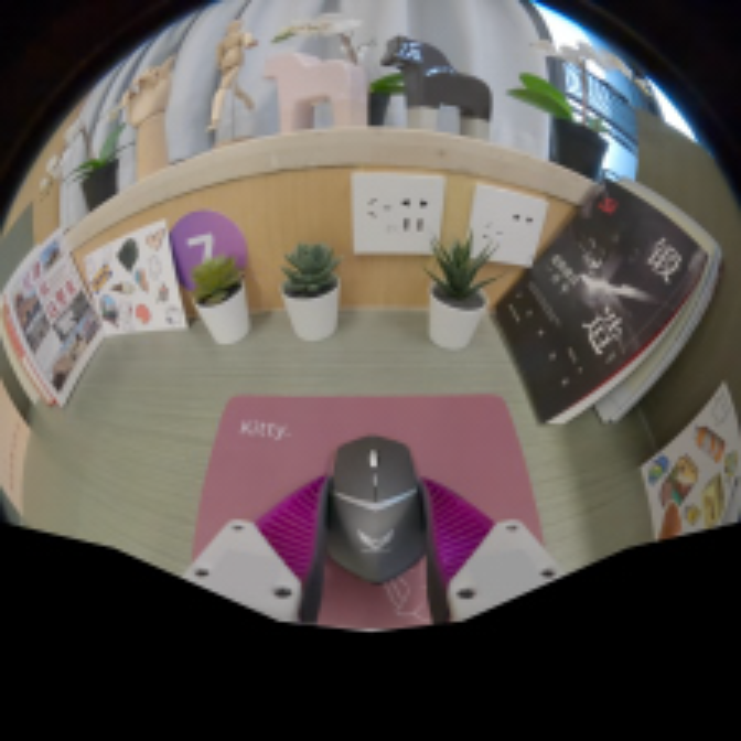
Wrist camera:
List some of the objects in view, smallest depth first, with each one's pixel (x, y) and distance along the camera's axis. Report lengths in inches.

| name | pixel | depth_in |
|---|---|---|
| pink mouse pad | [266, 448] | 8.6 |
| white power socket | [395, 213] | 10.0 |
| white power socket | [511, 223] | 10.1 |
| purple round sign | [200, 236] | 10.3 |
| small potted succulent | [219, 286] | 10.3 |
| small potted succulent | [312, 289] | 10.6 |
| small potted succulent | [458, 305] | 11.0 |

